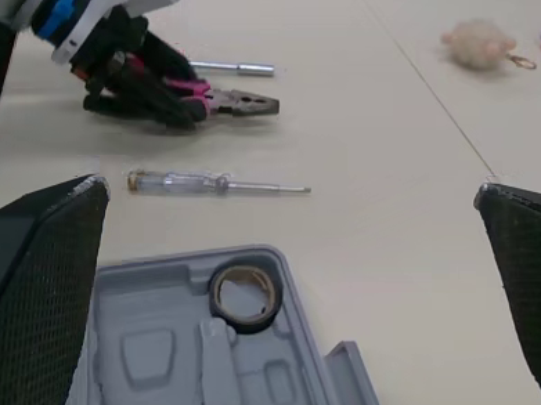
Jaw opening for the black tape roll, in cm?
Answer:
4.1 cm, roughly.
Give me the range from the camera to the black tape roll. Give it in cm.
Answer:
Estimated at 32.3 cm.
